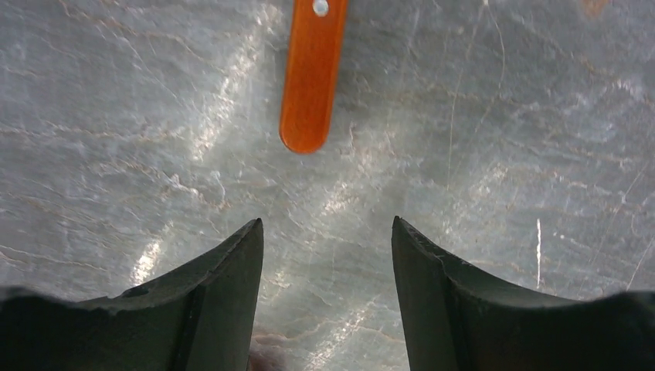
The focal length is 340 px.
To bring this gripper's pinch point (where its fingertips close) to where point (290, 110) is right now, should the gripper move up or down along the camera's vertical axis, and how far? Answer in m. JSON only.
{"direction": "up", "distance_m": 0.056}

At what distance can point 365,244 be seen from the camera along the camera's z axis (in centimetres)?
23.5

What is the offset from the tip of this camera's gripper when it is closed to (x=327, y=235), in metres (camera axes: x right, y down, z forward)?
(-0.001, 0.015, 0.080)

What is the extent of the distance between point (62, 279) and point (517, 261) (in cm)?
33.4

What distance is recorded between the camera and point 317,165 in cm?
20.3

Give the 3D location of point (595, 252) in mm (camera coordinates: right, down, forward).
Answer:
(197, 49, 249)

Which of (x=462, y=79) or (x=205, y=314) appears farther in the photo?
(x=462, y=79)

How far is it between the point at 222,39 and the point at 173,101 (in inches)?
1.73

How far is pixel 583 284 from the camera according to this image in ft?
0.87

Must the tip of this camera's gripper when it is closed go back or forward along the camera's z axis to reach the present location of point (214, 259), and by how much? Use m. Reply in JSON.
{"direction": "back", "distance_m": 0.051}

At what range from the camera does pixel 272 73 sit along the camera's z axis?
0.18 meters

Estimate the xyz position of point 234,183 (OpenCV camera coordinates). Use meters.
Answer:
(-0.061, -0.002, 0.206)

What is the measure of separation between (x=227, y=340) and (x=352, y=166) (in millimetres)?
132

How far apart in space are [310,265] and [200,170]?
0.10 meters

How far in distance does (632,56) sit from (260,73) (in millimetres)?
202

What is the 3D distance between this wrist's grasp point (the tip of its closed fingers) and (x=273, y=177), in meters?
0.07

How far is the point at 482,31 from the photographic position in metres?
0.17

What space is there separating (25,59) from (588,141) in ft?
1.04

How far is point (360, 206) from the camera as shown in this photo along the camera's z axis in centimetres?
21.9

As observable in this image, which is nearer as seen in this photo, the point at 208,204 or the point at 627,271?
the point at 208,204

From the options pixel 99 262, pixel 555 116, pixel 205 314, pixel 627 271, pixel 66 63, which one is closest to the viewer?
pixel 205 314

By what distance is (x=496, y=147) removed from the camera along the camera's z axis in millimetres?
203

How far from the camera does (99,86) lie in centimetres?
17.5

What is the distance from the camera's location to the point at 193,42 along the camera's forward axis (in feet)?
0.55

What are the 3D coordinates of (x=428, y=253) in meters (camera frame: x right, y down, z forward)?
(0.030, 0.020, 0.104)

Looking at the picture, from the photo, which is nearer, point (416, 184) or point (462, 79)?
point (462, 79)

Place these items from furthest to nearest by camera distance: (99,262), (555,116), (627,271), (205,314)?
1. (627,271)
2. (99,262)
3. (555,116)
4. (205,314)
